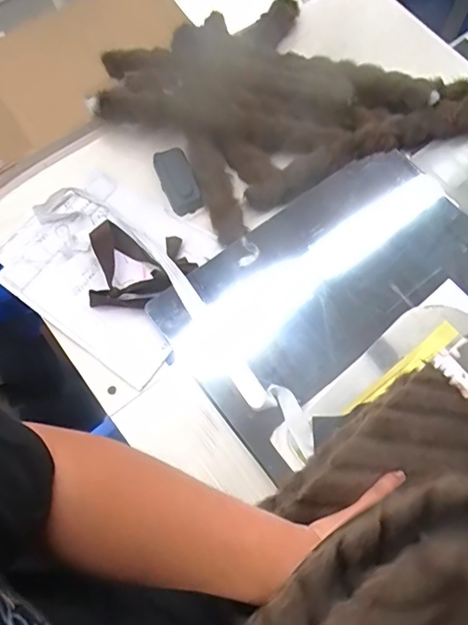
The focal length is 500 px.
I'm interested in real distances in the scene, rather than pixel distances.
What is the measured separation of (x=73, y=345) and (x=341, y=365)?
1.180ft

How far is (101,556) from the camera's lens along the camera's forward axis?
36.4 cm

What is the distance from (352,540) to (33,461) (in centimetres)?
22.8

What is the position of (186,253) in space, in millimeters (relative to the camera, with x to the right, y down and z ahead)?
(-67, -83, 707)

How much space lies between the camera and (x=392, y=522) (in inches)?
13.01

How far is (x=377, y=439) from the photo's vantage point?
0.480 m

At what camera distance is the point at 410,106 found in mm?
736

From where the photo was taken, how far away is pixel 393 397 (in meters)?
0.498

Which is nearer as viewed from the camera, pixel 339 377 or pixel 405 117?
pixel 339 377

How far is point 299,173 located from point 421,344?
0.987ft

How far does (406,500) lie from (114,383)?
0.431m

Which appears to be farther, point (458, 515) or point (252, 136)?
point (252, 136)

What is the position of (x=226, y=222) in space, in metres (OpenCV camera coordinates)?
(-0.011, -0.129, 0.716)

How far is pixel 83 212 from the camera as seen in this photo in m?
0.731

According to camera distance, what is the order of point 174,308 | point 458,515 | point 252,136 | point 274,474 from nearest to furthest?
1. point 458,515
2. point 274,474
3. point 174,308
4. point 252,136

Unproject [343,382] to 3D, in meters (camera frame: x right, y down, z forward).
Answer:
(0.141, 0.089, 0.638)

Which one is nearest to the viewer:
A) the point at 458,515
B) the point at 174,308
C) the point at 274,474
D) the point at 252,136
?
the point at 458,515

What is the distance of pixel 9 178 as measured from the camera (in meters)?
0.755

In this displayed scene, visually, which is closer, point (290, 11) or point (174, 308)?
point (174, 308)

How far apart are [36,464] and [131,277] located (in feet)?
1.202

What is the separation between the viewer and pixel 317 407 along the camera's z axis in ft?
2.069

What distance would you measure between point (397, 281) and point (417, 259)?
47 millimetres

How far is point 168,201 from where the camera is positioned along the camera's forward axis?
73.4 cm
